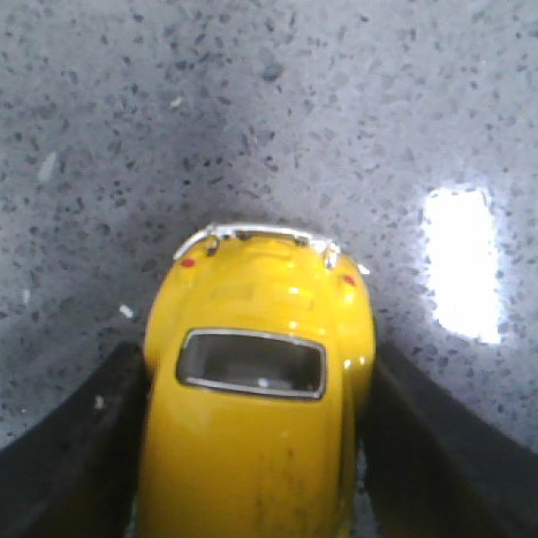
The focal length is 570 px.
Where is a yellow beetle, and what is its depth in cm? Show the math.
Pixel: (260, 336)
Endpoints: (153, 385), (367, 395)
Span in the image = √((367 - 153)² + (395 - 385)²) = 214 px
True span ≈ 3.5 cm
Distance = focal length × true span / span in the image = 570 × 3.5 / 214 = 9.3 cm
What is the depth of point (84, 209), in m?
0.13
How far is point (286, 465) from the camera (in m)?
0.09
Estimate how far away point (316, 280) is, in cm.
10.7
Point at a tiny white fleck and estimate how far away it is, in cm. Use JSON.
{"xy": [45, 172], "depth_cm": 13.0}
